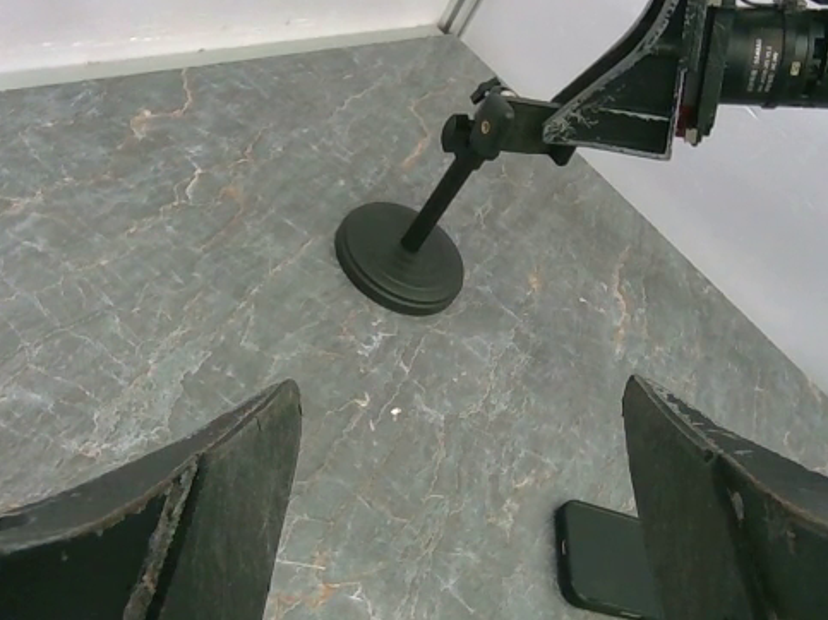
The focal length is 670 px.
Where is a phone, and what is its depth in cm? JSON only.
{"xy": [606, 578], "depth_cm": 46.0}
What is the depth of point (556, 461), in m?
0.52
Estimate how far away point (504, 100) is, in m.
0.42
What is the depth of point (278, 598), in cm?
35.7
